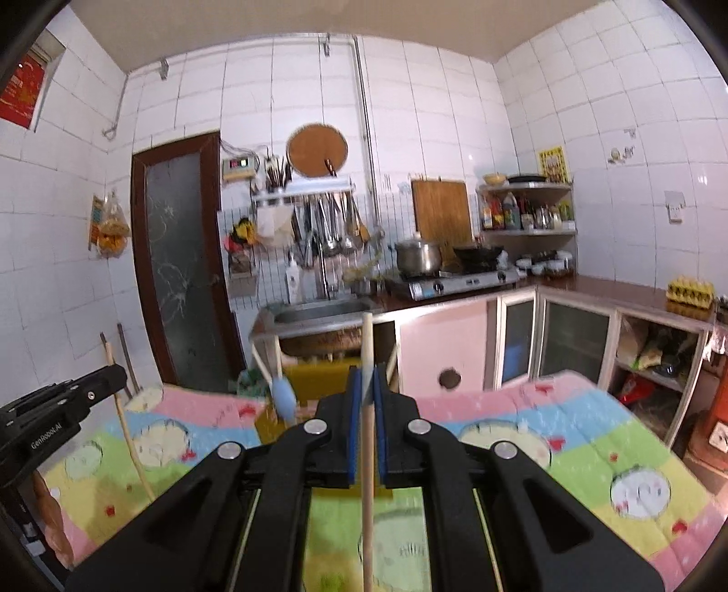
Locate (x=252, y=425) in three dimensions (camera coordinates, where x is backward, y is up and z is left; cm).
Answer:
(-45.1, -23.3, 20.8)

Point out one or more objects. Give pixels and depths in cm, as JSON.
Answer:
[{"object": "basket", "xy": [319, 378], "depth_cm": 34.5}, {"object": "light blue spoon-like utensil", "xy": [285, 401], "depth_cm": 32.8}]

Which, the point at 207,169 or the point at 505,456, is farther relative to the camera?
the point at 207,169

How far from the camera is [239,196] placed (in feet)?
4.751

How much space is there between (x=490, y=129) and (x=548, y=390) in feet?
7.224

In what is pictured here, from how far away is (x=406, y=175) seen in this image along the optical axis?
5.570 ft

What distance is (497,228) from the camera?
5.963 feet

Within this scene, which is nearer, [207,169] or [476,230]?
[207,169]

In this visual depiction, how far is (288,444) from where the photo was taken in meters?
0.068

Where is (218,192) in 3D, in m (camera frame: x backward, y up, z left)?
(-1.408, 0.626, 0.868)

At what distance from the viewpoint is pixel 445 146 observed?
1.742m

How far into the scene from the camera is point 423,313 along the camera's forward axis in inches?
47.73

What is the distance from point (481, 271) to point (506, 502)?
62.09 inches

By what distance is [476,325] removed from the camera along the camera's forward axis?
1.402 meters

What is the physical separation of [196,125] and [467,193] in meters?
1.920

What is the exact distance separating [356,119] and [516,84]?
4.971 ft

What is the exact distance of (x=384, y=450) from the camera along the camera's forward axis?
2.81 inches

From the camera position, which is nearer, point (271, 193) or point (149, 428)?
point (149, 428)
